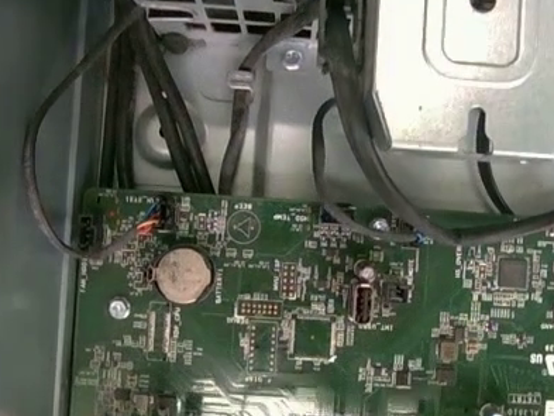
Tell me if the spot at pixel <138, 257> is farther away than the spot at pixel <40, 27>. (yes/no)
Answer: yes
Estimate the distance between the camera and the green motherboard at <320, 347>.
Answer: 20.6 cm
Checking: how far is the spot at pixel <109, 344> from my camera right now?
Answer: 20.8 cm
